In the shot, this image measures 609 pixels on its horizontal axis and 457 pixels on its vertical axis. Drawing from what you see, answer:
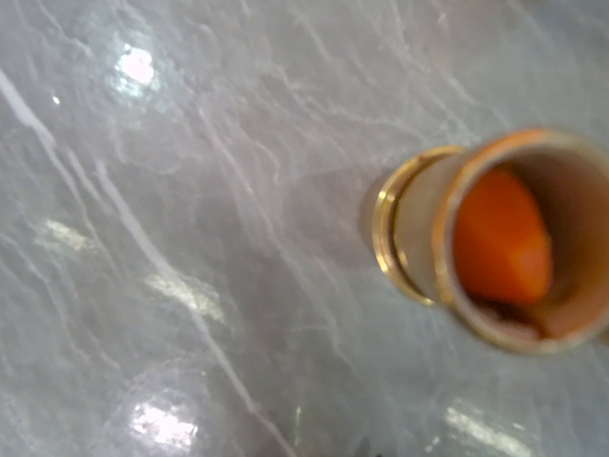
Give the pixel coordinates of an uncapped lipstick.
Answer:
(507, 245)

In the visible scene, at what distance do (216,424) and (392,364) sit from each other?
4.0cm

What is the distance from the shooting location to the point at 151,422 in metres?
0.096

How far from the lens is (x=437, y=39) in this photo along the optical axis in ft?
0.298

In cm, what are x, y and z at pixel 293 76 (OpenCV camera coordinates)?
(-0.2, -2.8, 9.2)

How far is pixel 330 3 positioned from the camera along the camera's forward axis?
9.1cm

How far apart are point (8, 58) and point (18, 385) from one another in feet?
0.209

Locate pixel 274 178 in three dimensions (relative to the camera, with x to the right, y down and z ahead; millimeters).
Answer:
(-6, -9, 93)

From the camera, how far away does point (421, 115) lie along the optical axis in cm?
9.1

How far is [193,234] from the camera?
3.71 inches

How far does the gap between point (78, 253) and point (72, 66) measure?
0.116ft

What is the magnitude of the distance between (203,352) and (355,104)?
5.8 cm

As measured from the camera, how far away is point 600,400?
0.092 m

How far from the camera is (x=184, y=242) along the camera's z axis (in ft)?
0.310

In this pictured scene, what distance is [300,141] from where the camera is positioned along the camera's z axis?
9.3 cm
